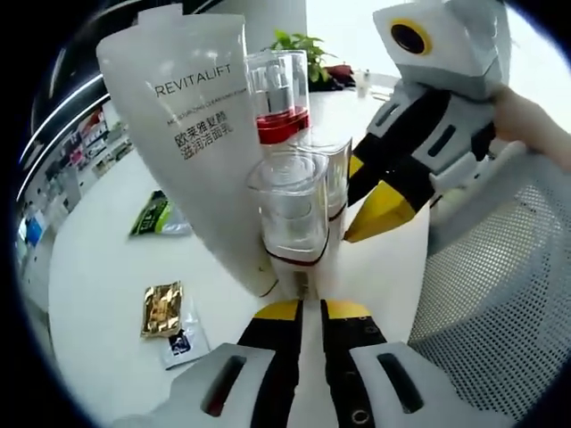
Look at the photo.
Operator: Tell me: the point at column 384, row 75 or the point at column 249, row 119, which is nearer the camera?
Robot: point at column 249, row 119
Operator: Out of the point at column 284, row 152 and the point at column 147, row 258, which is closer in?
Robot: point at column 284, row 152
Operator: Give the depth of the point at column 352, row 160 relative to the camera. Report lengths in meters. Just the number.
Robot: 0.13
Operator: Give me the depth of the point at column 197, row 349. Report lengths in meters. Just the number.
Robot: 0.11
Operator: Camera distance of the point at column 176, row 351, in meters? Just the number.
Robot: 0.11
